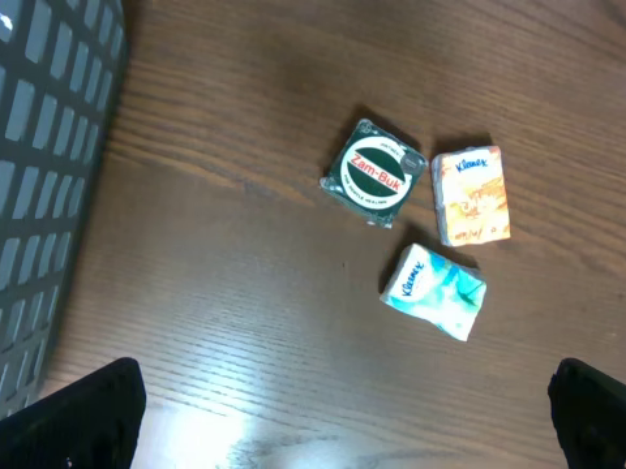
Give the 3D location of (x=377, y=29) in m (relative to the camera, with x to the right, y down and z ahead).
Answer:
(0.053, -0.169, 0.345)

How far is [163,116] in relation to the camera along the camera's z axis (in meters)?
0.34

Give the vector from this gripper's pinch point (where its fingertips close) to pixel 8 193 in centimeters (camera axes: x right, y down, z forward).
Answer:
(-14.4, -5.3, 10.6)

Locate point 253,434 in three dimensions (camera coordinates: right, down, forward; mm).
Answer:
(-47, 160, 342)

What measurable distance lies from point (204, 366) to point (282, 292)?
8.4 cm

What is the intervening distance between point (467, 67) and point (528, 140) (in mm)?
82

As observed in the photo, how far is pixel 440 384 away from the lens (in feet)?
1.15

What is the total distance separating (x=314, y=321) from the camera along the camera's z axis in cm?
34.4

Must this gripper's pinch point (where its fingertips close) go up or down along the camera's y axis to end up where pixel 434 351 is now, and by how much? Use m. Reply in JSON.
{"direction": "down", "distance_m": 0.065}

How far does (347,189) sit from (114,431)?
251mm

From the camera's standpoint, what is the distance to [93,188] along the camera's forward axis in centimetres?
33.2

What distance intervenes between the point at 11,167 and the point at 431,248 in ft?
0.92

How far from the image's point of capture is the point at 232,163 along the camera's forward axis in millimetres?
338

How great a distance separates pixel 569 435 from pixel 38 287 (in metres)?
0.28

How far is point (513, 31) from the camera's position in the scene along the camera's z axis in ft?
1.16

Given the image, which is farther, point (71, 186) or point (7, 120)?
point (71, 186)

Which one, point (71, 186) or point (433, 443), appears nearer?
point (71, 186)

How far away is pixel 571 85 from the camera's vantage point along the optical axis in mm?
356

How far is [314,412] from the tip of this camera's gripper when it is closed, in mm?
273

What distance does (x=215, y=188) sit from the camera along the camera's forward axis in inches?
13.29

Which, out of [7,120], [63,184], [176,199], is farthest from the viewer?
[176,199]

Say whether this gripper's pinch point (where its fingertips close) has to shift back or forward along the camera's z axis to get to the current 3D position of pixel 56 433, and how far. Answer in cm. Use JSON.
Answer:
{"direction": "back", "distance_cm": 2.0}

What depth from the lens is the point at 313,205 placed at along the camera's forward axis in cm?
34.3

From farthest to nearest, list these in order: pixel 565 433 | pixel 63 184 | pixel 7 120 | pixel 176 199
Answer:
pixel 176 199, pixel 63 184, pixel 7 120, pixel 565 433

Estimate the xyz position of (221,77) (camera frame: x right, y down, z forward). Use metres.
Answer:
(-0.071, -0.123, 0.337)

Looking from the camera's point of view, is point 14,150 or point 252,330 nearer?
point 14,150

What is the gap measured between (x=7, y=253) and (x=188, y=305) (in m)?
0.14
